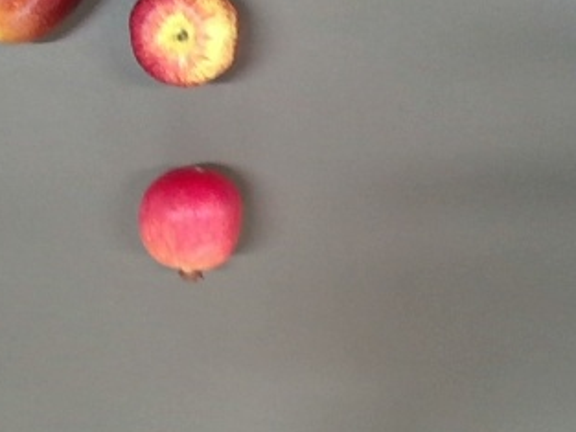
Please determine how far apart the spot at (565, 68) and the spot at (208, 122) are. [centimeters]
About 26.9 centimeters.
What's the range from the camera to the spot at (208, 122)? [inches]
About 21.9 inches.
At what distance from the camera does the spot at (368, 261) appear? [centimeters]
About 58.1 centimeters.
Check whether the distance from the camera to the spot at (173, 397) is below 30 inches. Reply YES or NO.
YES.
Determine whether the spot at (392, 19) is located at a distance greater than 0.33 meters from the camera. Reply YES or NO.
YES.
